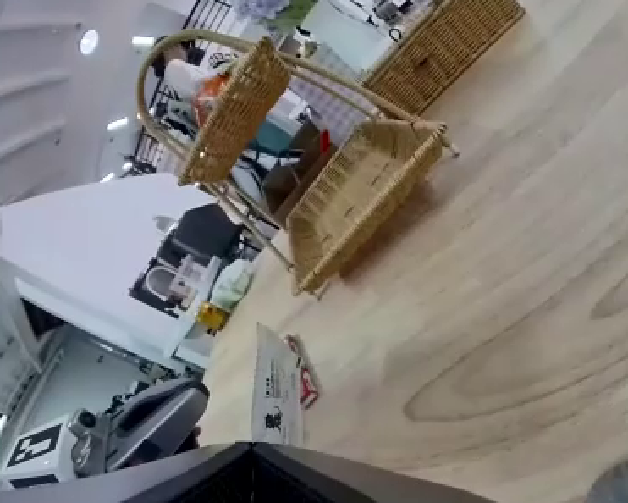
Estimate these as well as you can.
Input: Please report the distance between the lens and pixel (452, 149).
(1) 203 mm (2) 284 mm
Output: 2
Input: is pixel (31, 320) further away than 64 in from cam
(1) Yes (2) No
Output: 1
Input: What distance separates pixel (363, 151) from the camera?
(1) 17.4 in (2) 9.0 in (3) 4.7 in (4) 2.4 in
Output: 1
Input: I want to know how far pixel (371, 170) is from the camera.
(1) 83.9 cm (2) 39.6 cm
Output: 2
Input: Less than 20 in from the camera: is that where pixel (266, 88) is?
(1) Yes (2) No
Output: 1
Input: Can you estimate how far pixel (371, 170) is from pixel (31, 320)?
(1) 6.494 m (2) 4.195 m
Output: 2
